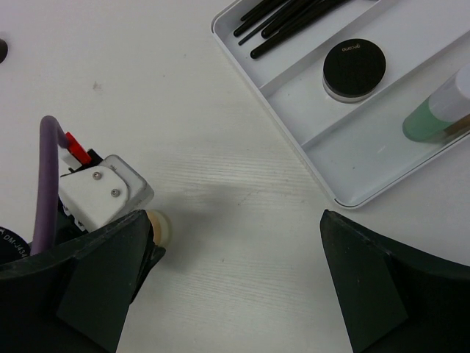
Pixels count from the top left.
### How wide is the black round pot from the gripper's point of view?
6.0cm

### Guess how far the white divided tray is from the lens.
31.3cm

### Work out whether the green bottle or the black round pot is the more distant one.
the black round pot

